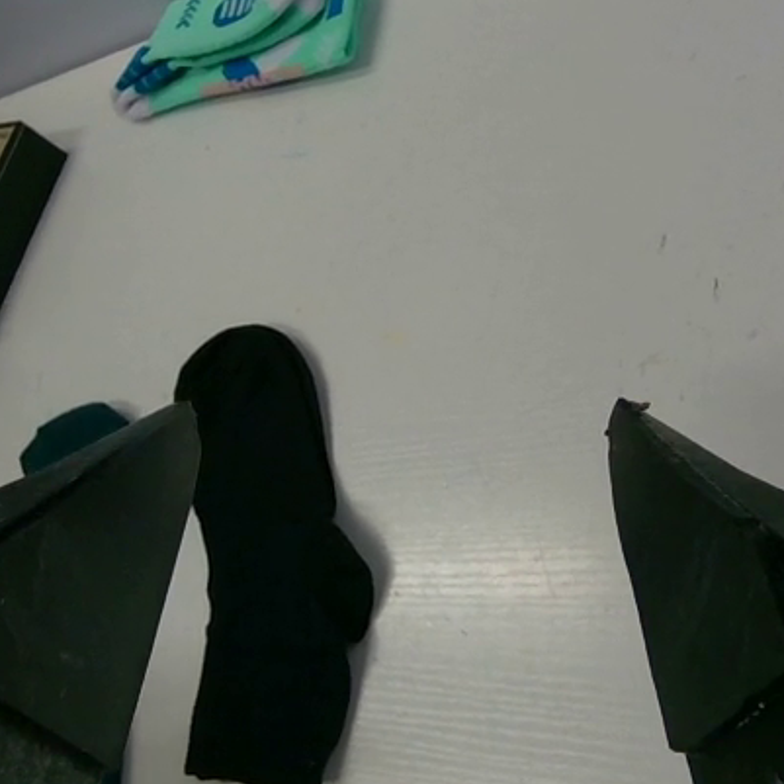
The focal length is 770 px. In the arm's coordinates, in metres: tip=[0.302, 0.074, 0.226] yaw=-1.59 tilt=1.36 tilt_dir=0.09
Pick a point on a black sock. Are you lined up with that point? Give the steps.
Black sock: at (290, 581)
Spot straight below the gripper: (647, 579)
Offset right in the image ≈ -0.172 m
Offset up in the image ≈ 0.007 m
Image right, in the arm's axes = (cos(yaw), sin(yaw)) = (cos(-1.59), sin(-1.59)) = (-0.019, -1.000)
Image up, in the arm's axes = (-sin(yaw), cos(yaw)) = (1.000, -0.019)
Move = offset right * image right + offset up * image up = -0.172 * (-0.019, -1.000) + 0.007 * (1.000, -0.019) = (0.010, 0.172) m
Target = tip + move = (0.302, 0.074) + (0.010, 0.172) = (0.312, 0.246) m
Distance to move = sqrt(0.010^2 + 0.172^2) = 0.172 m
Lined up (within 0.02 m)? 0.172 >= 0.02, so no
